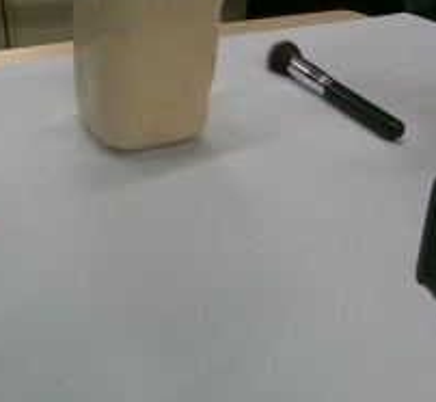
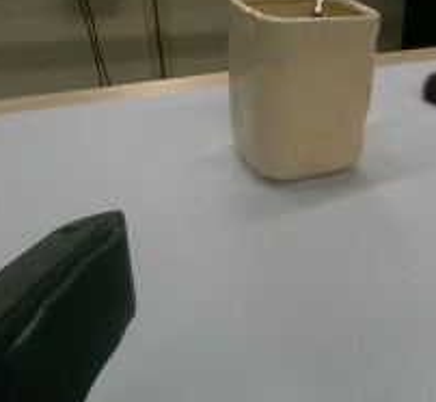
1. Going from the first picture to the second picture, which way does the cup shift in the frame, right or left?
right
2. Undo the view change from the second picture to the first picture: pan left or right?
left
